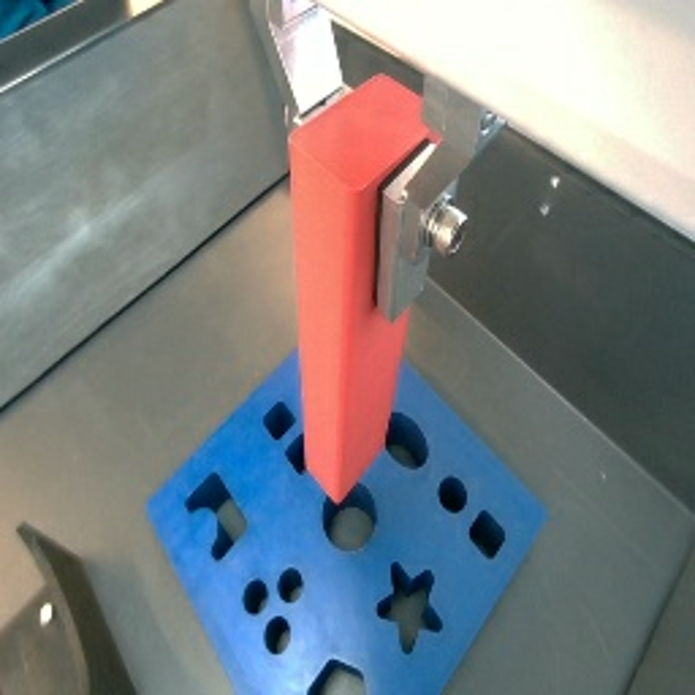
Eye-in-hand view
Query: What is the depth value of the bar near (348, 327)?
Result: 0.139 m.
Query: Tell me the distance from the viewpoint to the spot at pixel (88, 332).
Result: 0.481 m.
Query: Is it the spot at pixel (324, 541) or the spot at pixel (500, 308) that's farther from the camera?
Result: The spot at pixel (500, 308).
